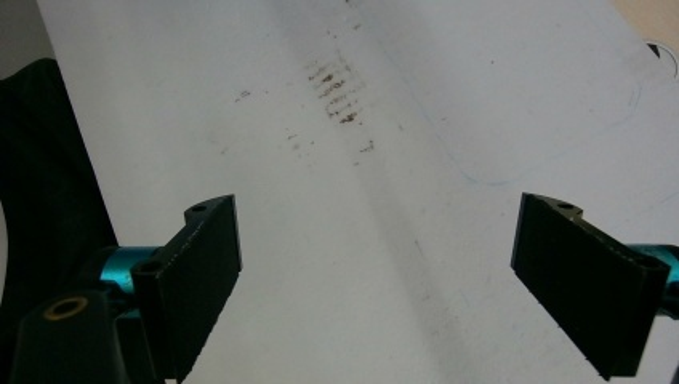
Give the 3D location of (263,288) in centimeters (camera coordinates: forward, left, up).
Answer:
(29.4, 6.4, -8.2)

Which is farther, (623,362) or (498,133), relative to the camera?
(498,133)

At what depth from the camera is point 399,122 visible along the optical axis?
313 mm

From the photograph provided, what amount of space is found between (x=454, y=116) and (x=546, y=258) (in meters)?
0.243

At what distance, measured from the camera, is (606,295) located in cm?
6.9

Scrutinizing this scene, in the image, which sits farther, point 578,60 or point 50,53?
point 50,53

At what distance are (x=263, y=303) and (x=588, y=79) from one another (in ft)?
1.133

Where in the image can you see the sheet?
[361, 240]

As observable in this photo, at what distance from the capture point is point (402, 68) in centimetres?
32.3

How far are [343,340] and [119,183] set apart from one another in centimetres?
25.0

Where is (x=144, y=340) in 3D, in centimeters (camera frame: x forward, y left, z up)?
(6.2, 3.5, -2.7)

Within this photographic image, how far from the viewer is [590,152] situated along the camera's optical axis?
0.965 feet

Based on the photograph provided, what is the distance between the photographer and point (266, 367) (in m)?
0.282

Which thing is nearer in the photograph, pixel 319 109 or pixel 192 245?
pixel 192 245

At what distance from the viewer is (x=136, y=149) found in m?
0.330

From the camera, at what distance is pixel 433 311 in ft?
0.917

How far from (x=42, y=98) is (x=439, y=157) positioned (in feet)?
1.361

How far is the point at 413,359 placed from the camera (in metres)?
0.274
